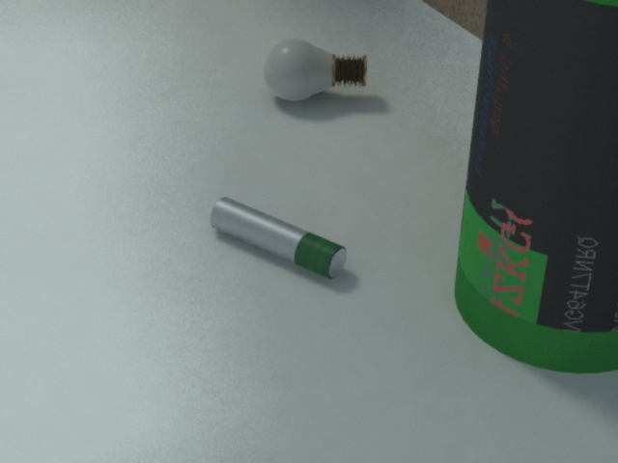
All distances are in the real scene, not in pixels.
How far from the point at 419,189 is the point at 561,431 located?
11.4cm

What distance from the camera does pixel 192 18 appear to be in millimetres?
521

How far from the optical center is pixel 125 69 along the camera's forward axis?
1.598ft

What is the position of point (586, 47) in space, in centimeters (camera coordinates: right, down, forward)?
(6.4, -4.2, 30.2)

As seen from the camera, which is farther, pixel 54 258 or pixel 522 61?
pixel 54 258

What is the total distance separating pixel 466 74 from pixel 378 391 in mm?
177

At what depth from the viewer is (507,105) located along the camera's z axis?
325 millimetres

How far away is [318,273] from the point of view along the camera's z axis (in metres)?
0.39

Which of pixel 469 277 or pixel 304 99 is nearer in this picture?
pixel 469 277

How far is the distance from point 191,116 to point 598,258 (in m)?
0.18

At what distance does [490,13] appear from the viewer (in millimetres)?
326

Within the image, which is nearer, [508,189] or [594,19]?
[594,19]

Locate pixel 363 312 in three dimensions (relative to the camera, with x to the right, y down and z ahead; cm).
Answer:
(1.6, 2.3, 37.8)

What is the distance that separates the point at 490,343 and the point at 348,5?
0.21 metres

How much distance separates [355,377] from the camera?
0.35m

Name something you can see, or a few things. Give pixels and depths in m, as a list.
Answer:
- bulb (308,69): 0.458 m

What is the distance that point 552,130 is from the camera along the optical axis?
1.043 feet

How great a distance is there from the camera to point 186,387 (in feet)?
1.15
